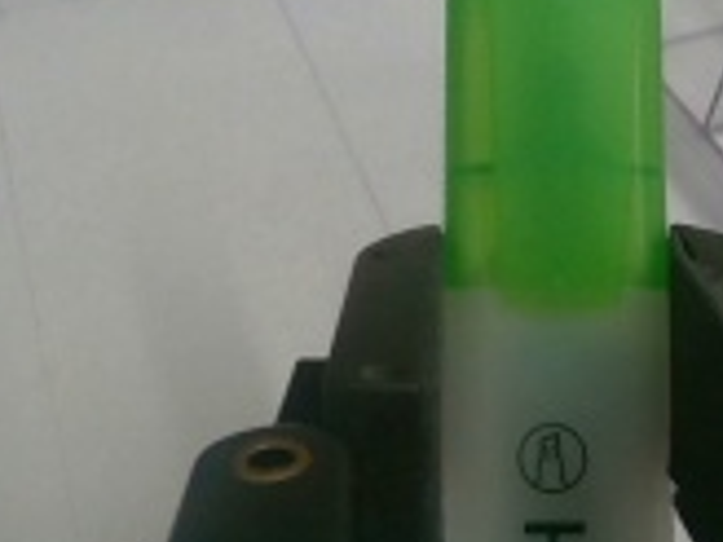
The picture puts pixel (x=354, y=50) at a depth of 30.8 centimetres.
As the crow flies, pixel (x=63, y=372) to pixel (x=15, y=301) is 2.6 centimetres.
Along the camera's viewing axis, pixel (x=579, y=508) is 8.4 centimetres out.
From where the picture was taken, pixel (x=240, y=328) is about 24.5 centimetres away.
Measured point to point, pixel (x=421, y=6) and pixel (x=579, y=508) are 26.3 centimetres apart.
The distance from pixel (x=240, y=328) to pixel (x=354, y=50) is 11.0 centimetres.
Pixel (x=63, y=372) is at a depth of 23.7 centimetres.
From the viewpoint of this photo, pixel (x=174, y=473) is 22.1 centimetres away.
